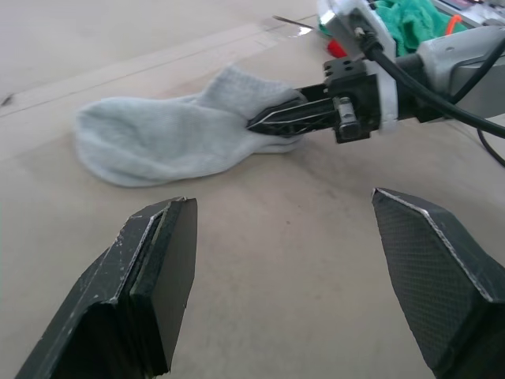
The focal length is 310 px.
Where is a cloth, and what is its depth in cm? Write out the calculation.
Pixel: (136, 142)
Edges: (78, 157), (263, 109)
Size in the image = √((263 - 78)² + (157 - 109)²) = 191 px
Physical size ≈ 14.9 cm
Distance = focal length · physical size / size in the image = 310 · 14.9 / 191 = 24.2 cm
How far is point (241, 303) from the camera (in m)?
0.182
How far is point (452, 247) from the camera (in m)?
0.064
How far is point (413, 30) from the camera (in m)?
0.394
